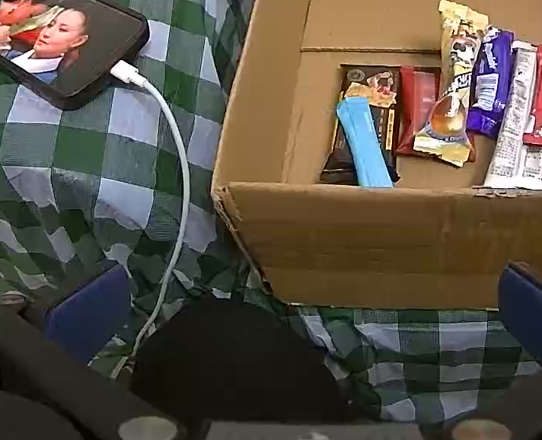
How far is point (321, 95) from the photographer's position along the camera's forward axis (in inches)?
17.12

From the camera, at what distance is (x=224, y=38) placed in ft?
1.362

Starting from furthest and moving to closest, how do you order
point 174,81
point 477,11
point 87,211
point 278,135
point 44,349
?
point 477,11, point 278,135, point 174,81, point 87,211, point 44,349

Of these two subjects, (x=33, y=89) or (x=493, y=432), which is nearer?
(x=493, y=432)

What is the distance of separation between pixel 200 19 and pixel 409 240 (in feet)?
0.691

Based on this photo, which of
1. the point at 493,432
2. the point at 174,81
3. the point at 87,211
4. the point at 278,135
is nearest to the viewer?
the point at 493,432

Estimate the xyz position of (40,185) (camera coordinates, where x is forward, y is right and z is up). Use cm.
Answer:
(29.8, -12.8, 1.6)

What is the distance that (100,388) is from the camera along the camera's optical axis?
0.241 feet

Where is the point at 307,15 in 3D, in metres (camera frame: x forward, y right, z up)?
(0.480, 0.031, 0.181)

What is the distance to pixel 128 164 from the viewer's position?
1.018 ft

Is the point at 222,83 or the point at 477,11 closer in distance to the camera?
the point at 222,83

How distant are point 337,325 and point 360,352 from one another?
0.102ft

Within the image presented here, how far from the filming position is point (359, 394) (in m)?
0.433

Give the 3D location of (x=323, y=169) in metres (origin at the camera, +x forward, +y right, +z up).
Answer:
(0.384, 0.035, 0.034)

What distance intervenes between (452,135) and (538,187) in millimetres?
69

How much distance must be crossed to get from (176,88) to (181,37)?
39 millimetres

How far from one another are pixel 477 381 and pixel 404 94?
0.235 m

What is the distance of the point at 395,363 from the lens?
41.1 cm

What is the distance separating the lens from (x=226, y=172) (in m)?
0.301

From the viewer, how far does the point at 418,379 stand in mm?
425

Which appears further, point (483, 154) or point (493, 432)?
point (483, 154)

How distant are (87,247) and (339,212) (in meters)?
0.158

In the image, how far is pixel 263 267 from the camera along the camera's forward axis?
0.347 meters
